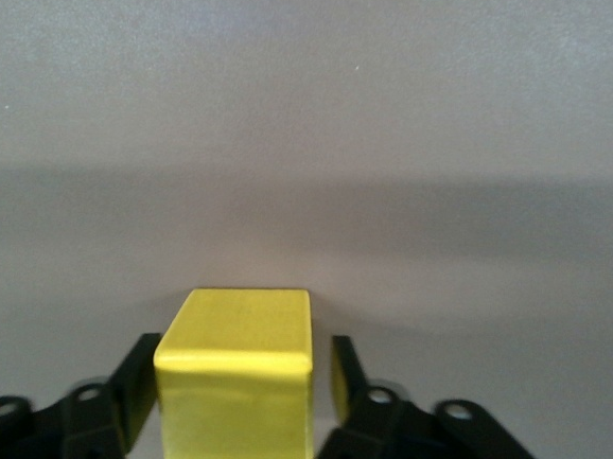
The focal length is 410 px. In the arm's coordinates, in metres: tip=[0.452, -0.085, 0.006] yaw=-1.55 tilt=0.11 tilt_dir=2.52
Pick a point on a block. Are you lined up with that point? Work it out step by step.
Block: pixel (235, 373)
Where the gripper would land: (249, 355)
Error right in the image ≈ 0.001 m
Error up in the image ≈ 0.016 m (measured parallel to the ground, though from here the point appears below the landing spot)
Image right, in the arm's axes = (cos(yaw), sin(yaw)) = (cos(-1.55), sin(-1.55)) = (0.021, -1.000)
Image up, in the arm's axes = (-sin(yaw), cos(yaw)) = (1.000, 0.021)
Move = error right × image right + error up × image up = 0.001 × (0.021, -1.000) + 0.016 × (1.000, 0.021) = (0.016, -0.001) m
Goal = tip + move = (0.452, -0.085) + (0.016, -0.001) = (0.468, -0.086) m
Length of the move = √(0.016² + (-0.001)²) = 0.016 m
Lined up (within 0.02 m)? 0.016 < 0.02, so yes
